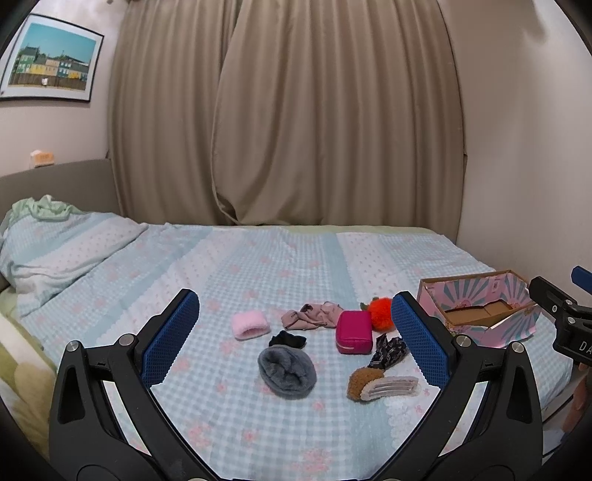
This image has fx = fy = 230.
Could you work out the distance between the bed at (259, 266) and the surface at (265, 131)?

Around 64.7 cm

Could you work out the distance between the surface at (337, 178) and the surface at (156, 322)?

Around 110.8 cm

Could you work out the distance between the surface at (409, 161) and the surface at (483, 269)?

Around 70.4 cm

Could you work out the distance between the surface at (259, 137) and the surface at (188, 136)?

Around 40.6 cm

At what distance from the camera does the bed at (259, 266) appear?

Around 72.4 cm

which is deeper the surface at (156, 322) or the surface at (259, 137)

The surface at (259, 137)

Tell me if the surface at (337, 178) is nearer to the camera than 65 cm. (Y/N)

N

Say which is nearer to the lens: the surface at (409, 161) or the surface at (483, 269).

The surface at (483, 269)

